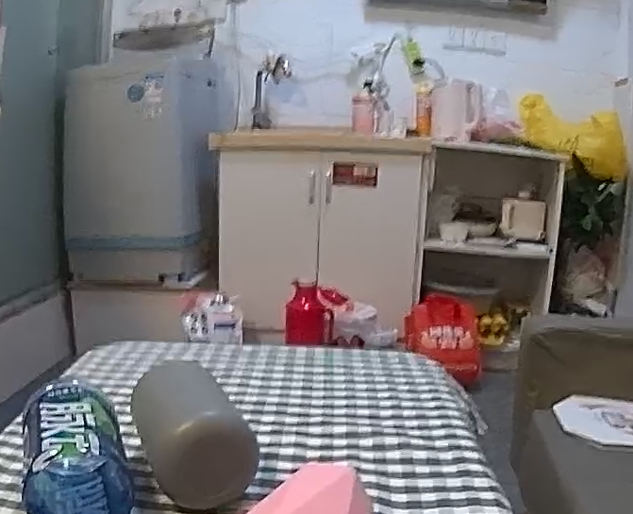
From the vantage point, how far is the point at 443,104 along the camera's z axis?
2059 millimetres

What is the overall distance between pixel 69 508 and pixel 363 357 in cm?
39.4

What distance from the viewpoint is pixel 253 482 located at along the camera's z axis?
1.223 feet

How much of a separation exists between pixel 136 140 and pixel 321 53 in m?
0.847

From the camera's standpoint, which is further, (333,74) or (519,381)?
(333,74)

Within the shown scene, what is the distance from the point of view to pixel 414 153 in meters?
1.937

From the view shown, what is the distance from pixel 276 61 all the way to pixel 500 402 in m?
1.529

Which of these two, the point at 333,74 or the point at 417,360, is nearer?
the point at 417,360

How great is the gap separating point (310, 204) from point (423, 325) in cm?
56.0

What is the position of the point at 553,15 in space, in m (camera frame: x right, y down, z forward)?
(0.961, -1.058, 2.155)

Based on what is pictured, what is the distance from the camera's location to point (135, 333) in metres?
2.054

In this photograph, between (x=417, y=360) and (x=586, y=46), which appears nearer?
(x=417, y=360)

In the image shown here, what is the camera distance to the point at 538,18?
2169 millimetres

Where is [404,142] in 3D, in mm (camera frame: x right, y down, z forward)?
(290, -391, 1926)

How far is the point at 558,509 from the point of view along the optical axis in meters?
0.757

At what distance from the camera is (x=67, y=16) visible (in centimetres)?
199.8

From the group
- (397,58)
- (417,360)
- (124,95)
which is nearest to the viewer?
(417,360)

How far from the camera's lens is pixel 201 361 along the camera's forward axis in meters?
0.603

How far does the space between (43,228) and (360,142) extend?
114.8 centimetres

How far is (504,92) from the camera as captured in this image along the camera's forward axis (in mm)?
2067

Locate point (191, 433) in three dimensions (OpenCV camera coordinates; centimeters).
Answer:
(-7.4, 10.2, 32.7)

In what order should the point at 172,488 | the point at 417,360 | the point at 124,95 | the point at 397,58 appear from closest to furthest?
1. the point at 172,488
2. the point at 417,360
3. the point at 124,95
4. the point at 397,58

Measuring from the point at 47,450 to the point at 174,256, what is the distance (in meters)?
1.742
